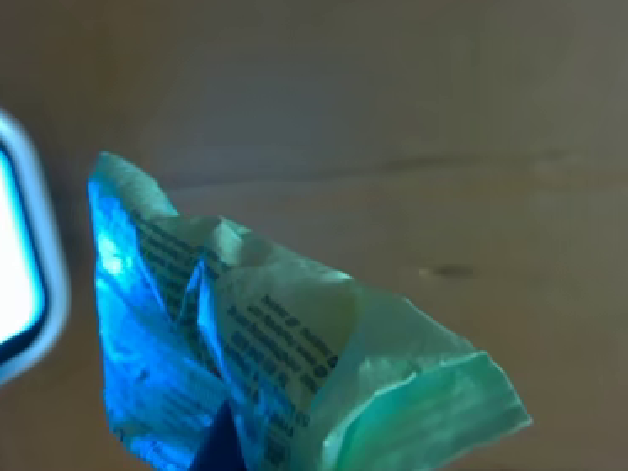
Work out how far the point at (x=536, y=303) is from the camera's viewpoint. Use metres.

~0.221 metres

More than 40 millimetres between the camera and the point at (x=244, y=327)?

yes

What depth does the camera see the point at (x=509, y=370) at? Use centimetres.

~23.0 centimetres

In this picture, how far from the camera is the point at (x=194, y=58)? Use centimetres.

~20.7 centimetres

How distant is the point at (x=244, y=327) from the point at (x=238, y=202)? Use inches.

~5.7 inches

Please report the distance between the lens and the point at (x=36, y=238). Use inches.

~7.0 inches

